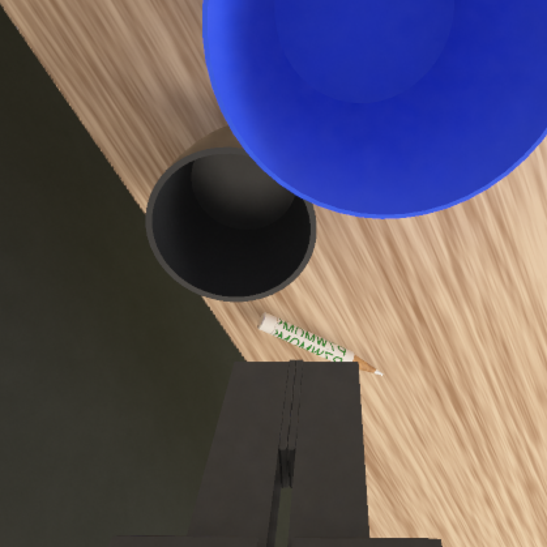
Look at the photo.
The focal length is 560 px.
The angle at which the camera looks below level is 60°.
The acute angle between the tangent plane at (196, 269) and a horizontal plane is 86°.
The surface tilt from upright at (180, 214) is 7°.
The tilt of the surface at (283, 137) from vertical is 6°.
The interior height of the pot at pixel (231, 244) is 9 cm.
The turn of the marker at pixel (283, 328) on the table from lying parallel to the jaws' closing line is 31°.
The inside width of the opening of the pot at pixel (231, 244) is 10 cm.
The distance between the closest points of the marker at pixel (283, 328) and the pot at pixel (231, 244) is 8 cm.
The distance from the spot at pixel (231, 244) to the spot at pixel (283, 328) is 10 cm.
